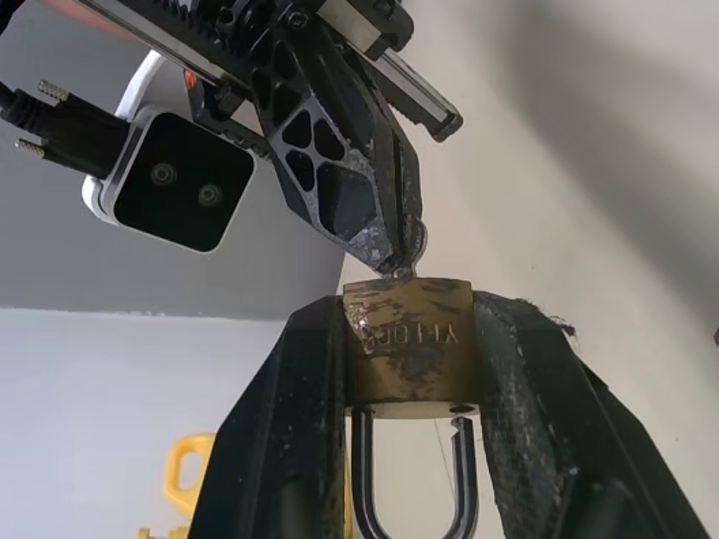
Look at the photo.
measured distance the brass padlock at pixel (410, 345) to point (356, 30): 9 centimetres
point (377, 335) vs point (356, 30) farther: point (356, 30)
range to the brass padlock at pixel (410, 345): 9 centimetres
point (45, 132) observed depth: 15 centimetres
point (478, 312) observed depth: 9 centimetres
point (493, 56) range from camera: 33 centimetres
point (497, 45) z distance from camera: 32 centimetres
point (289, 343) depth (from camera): 8 centimetres
